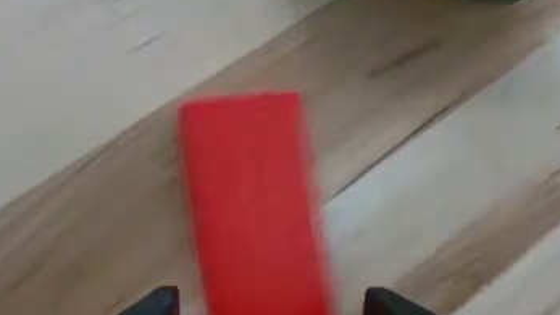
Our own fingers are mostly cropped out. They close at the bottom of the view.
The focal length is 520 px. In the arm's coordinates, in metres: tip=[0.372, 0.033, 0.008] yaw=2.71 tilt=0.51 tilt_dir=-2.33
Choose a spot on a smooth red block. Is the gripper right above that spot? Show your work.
Smooth red block: pixel (262, 291)
Spot straight below the gripper: (273, 312)
Error right in the picture ≈ -0.002 m
Error up in the picture ≈ 0.005 m
Picture right, in the arm's axes = (cos(yaw), sin(yaw)) = (cos(2.71), sin(2.71)) = (-0.908, 0.418)
Picture up, in the arm's axes = (-sin(yaw), cos(yaw)) = (-0.418, -0.908)
Move = error right * picture right + error up * picture up = -0.002 * (-0.908, 0.418) + 0.005 * (-0.418, -0.908) = (0.000, -0.005) m
Target = tip + move = (0.372, 0.033) + (0.000, -0.005) = (0.372, 0.028) m
Length of the move = sqrt(0.000^2 + (-0.005)^2) = 0.005 m
Lined up (within 0.02 m)? 0.005 < 0.02, so yes
